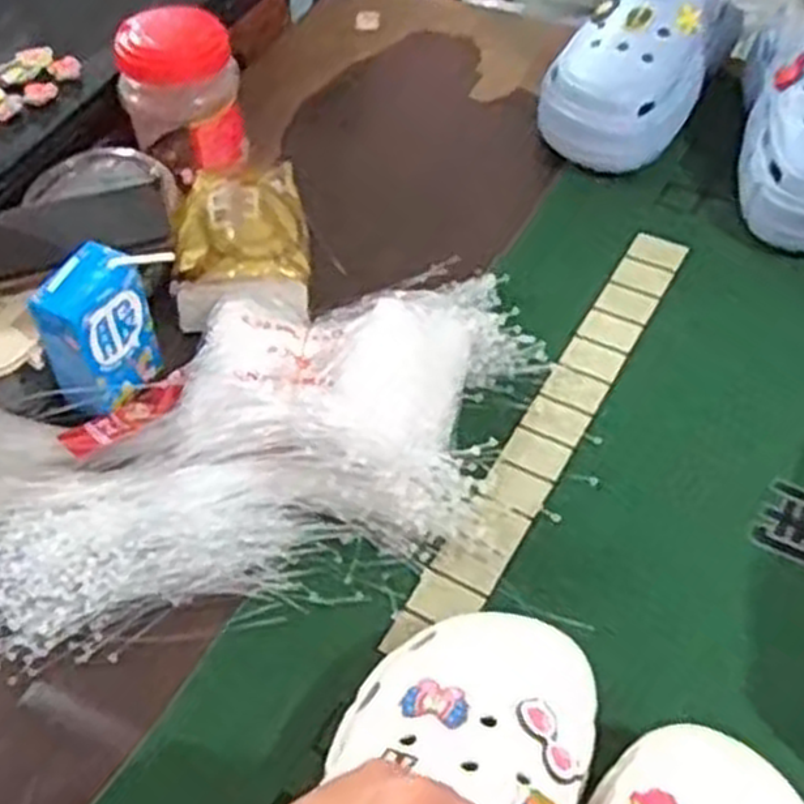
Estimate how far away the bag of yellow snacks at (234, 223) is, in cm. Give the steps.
Edge pixels: (175, 226), (307, 226)
True span ~ 9.9 cm
Span in pixels = 307 - 175 = 132 px
Focal length ~ 1000 px
Depth = focal length * true span / span in pixels = 1000 * 9.9 / 132 = 75.0 cm
